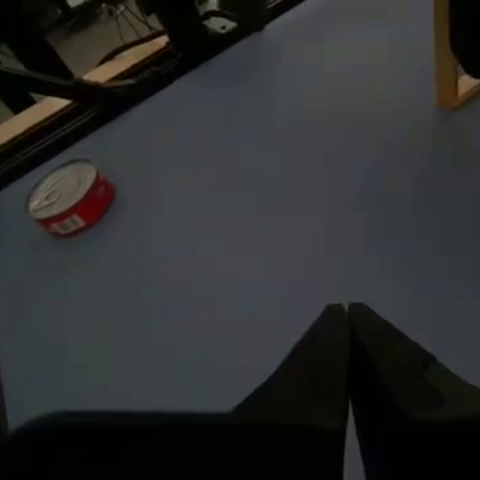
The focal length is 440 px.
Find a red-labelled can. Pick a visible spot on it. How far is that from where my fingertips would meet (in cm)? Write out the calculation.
Where the fingertips would meet: pixel (347, 316), depth ≈ 10.9 cm
Red-labelled can: pixel (71, 200), depth ≈ 44.0 cm
Ahead = object depth - fingertip depth = 44.0 - 10.9 = 33.1 cm
Right of the fingertips ≈ -24.9 cm
Down from the fingertips ≈ -6.1 cm
Straight-line distance = √(ahead² + right² + down²) = √(33.1² + (-24.9)² + (-6.1)²) = 41.9 cm
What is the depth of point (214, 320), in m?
0.344
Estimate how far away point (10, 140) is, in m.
0.597
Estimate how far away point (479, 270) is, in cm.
30.9
